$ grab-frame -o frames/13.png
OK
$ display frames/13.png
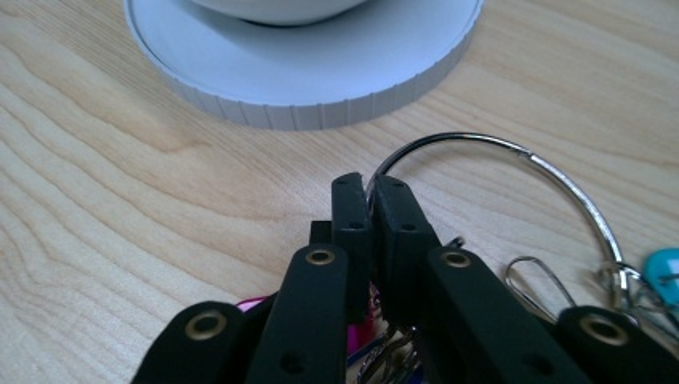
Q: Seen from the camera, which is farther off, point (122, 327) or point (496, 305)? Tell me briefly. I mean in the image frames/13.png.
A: Point (122, 327) lies farther out.
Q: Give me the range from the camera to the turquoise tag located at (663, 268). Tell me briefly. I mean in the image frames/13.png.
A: Approximately 11 cm.
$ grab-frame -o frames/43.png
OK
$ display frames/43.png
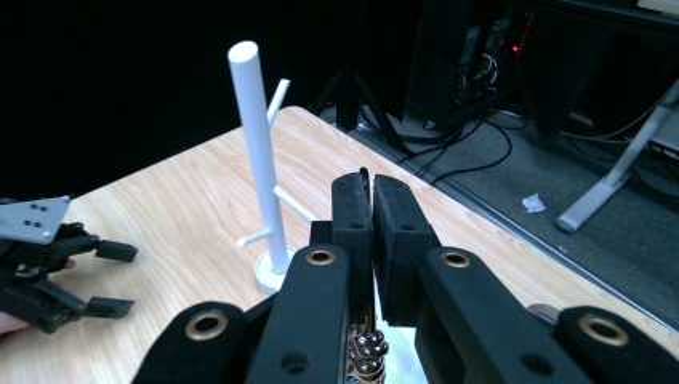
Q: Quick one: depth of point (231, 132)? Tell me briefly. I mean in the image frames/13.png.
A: It's roughly 14 cm from the lens.
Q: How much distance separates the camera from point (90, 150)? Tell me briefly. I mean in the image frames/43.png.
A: Its depth is about 103 cm.
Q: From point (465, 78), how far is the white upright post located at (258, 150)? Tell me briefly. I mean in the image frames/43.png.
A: Approximately 157 cm.
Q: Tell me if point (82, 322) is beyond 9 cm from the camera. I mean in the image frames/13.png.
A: Yes
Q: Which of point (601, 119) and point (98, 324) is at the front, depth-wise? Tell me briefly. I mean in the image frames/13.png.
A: Point (98, 324), I think.
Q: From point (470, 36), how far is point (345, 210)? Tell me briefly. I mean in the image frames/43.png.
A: About 164 cm.
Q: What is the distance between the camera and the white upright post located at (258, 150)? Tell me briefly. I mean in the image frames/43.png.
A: Roughly 28 cm.
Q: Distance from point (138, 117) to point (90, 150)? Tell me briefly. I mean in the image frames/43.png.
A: About 17 cm apart.
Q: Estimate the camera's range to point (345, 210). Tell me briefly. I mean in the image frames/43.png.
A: It's about 9 cm away.
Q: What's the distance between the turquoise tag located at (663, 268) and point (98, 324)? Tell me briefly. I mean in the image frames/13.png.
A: 19 cm
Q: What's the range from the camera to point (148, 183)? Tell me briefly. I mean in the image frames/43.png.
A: Approximately 53 cm.
